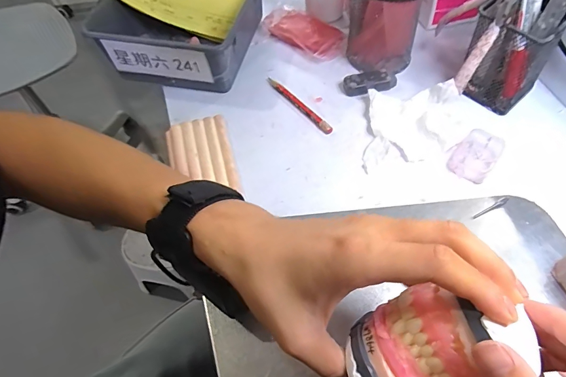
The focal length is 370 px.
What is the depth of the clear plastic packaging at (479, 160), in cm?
38.6
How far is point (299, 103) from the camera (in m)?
0.419
